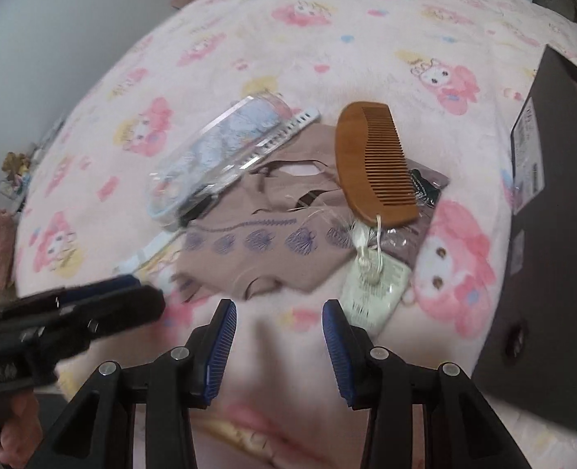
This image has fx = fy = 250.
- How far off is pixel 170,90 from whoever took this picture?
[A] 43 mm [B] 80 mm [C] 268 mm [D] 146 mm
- C
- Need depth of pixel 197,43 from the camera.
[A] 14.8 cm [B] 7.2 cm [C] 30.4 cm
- C
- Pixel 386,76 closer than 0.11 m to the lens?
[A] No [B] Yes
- A
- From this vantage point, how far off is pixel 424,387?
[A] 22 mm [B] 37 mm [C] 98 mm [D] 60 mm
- D
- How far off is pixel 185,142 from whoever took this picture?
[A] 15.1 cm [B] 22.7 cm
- B
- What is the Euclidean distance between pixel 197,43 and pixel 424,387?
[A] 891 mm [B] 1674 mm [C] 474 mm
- C
